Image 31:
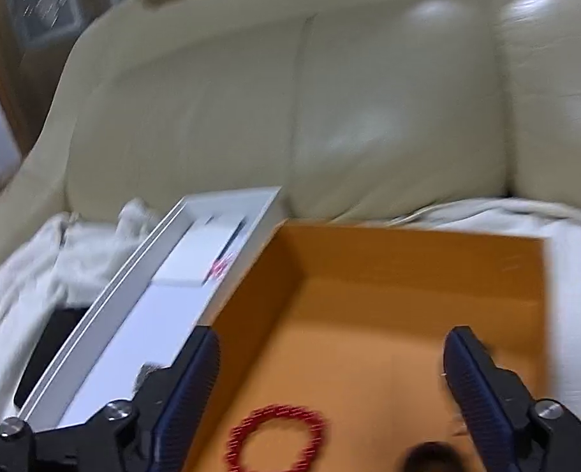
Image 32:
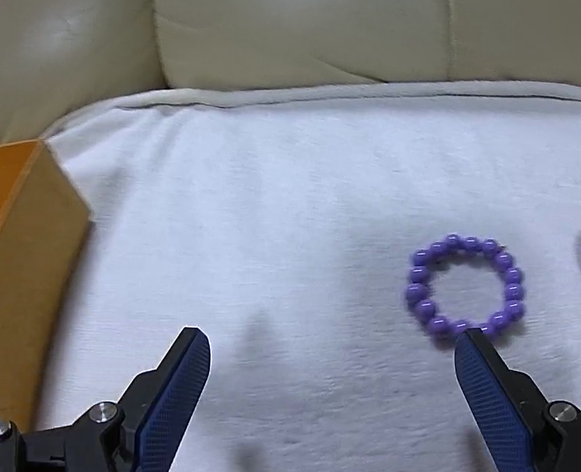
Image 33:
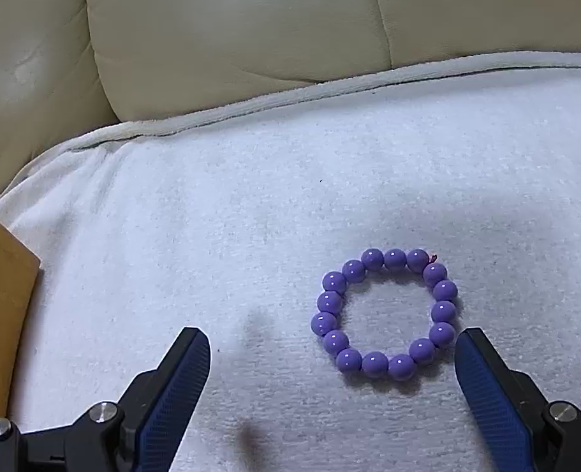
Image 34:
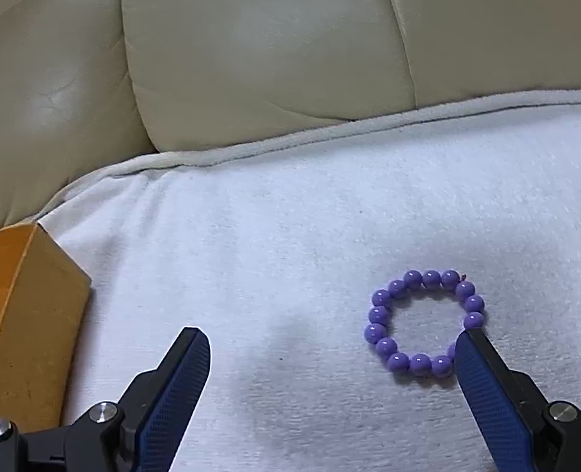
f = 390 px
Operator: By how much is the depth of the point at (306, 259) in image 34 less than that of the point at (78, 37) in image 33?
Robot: 3.2 inches
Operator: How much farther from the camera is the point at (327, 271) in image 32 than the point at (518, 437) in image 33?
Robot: 4.4 inches
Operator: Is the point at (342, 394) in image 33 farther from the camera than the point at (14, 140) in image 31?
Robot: nope
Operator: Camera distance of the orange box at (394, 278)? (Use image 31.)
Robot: 11.3 inches
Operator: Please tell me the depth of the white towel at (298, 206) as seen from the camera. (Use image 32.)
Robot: 8.1 inches
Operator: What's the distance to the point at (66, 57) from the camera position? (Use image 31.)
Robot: 92.4 inches
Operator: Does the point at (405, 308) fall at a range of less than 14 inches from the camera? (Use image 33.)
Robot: yep
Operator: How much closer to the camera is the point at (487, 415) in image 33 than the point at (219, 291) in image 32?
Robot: 3.7 inches
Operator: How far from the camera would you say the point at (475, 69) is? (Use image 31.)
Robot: 14.1 inches
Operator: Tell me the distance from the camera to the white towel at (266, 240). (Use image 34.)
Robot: 9.2 inches
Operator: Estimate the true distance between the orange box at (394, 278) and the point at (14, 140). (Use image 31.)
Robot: 106.2 inches
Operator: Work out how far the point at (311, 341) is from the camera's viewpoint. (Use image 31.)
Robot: 10.9 inches
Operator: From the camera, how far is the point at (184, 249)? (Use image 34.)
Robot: 9.8 inches
